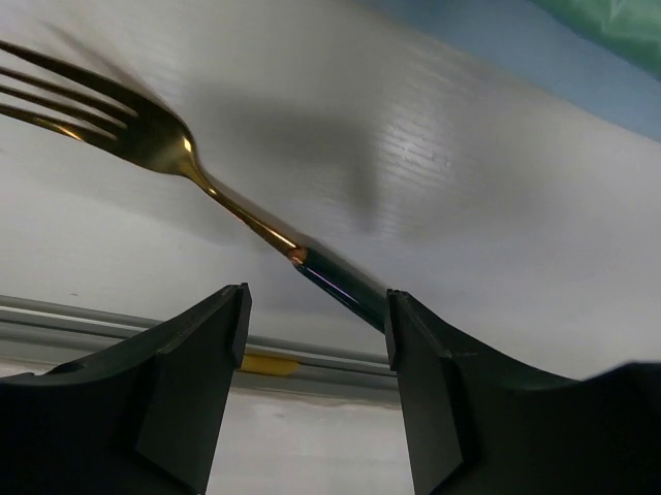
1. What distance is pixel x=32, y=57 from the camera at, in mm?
It's roughly 107 mm from the lens.
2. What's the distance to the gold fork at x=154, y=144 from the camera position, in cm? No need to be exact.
Looks like 13 cm.
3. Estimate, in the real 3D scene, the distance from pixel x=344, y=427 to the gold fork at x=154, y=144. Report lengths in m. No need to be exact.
About 0.23 m apart.
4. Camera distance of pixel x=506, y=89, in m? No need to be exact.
0.12 m, roughly.
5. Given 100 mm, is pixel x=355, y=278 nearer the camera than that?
No
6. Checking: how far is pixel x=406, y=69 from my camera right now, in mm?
Around 117 mm.
